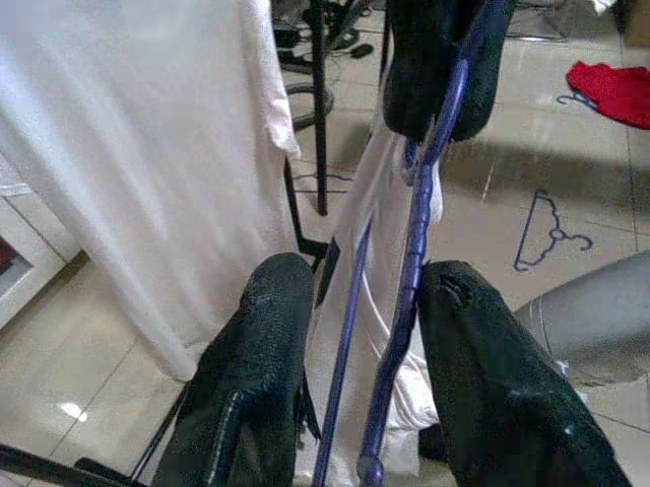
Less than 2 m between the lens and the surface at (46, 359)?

Yep.

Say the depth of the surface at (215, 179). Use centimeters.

65.4

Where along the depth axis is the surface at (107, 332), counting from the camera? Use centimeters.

102.8

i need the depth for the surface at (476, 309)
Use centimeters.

7.3

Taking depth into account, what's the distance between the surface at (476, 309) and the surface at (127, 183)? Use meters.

0.601

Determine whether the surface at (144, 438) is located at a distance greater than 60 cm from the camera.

Yep.

